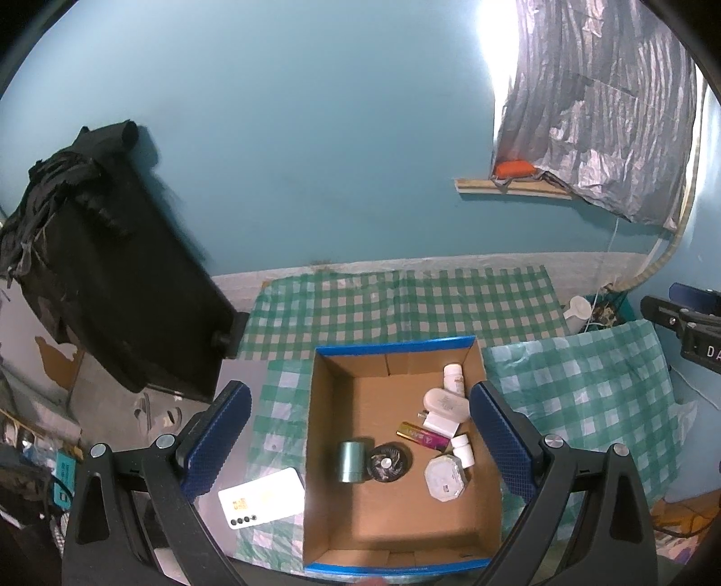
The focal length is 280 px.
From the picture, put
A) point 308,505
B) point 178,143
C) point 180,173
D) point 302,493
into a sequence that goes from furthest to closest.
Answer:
point 180,173, point 178,143, point 302,493, point 308,505

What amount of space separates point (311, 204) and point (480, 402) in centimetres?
80.3

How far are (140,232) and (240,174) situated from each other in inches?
16.07

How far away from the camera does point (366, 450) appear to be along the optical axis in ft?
1.23

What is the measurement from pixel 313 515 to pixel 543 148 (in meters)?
1.03

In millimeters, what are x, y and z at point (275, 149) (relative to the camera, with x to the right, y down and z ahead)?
(-227, -418, 647)

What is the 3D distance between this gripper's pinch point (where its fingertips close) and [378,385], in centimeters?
32.5

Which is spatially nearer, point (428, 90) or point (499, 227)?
point (428, 90)

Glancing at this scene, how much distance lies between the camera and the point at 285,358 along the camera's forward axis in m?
0.89

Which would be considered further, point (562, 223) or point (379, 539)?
point (562, 223)

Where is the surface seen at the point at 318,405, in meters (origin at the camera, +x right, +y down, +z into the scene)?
(-0.054, 0.141, 0.359)

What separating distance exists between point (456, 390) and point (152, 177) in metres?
1.05

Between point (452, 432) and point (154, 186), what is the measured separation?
1092 mm

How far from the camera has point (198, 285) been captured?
1019 millimetres

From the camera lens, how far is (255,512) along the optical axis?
325 mm

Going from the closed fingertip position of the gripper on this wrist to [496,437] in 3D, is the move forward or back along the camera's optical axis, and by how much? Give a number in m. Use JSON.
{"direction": "back", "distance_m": 0.047}

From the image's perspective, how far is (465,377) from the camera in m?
0.40

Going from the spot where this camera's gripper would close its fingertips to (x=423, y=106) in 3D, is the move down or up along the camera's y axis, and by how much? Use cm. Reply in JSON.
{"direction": "up", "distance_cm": 51.0}

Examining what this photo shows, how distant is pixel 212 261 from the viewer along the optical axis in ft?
3.36

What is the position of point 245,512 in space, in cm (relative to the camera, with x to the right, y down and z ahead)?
(-18.2, 33.7, 32.4)

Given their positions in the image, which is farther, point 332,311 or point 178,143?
point 332,311

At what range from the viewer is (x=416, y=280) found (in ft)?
3.13

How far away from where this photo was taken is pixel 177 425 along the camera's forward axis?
1089 mm

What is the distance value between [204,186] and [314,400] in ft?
2.53

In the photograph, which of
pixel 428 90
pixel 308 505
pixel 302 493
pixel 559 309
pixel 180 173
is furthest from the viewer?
pixel 559 309

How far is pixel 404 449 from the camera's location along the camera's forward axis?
369 mm

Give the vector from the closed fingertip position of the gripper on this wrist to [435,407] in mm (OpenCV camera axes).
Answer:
(107, 108, 221)
